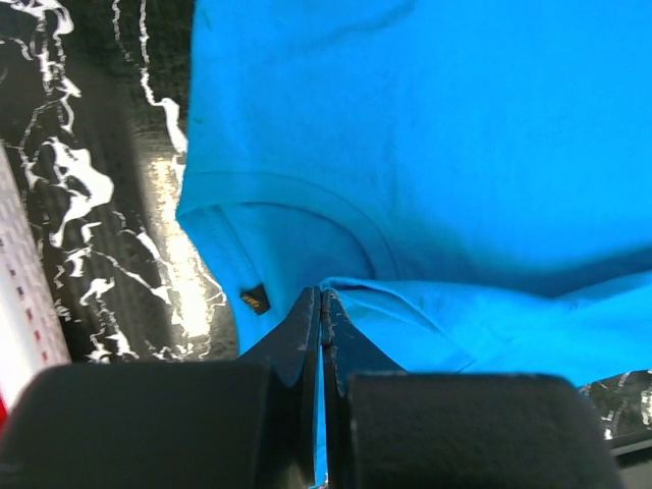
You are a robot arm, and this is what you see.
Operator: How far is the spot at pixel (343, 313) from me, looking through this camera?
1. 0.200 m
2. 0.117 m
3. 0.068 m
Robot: 2
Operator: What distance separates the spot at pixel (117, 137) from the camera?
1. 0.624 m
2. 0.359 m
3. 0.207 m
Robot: 3
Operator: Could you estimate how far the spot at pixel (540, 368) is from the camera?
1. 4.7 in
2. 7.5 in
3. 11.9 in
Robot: 3
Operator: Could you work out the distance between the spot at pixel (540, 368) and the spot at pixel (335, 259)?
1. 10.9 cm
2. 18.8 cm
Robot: 2
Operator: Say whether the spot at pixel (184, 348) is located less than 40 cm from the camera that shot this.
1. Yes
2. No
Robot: 1
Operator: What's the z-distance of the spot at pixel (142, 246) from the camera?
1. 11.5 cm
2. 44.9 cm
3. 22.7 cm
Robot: 3
